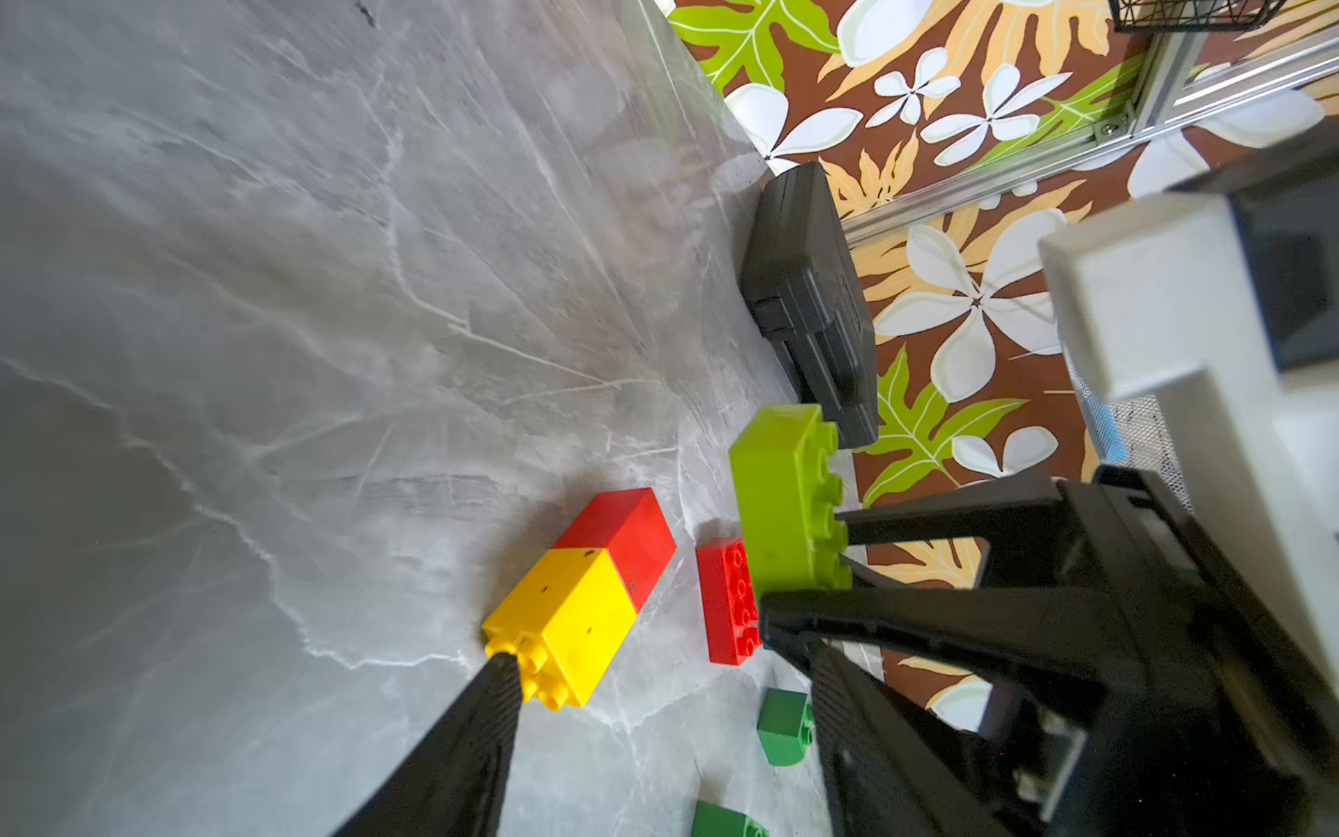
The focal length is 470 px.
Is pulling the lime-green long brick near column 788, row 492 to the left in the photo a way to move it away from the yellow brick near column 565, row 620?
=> no
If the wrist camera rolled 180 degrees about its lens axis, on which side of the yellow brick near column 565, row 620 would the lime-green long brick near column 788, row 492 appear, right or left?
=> left
